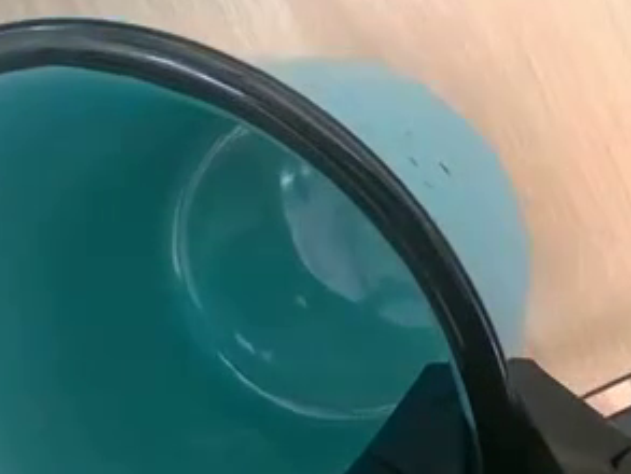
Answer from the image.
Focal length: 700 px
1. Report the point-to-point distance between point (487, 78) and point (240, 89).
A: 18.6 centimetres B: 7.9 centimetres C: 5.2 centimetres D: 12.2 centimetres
D: 12.2 centimetres
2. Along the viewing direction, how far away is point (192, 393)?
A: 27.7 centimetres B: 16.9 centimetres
B: 16.9 centimetres
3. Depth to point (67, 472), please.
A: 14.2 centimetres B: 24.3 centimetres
A: 14.2 centimetres
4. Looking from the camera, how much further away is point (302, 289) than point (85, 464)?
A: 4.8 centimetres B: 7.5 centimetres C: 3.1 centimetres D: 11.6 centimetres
C: 3.1 centimetres
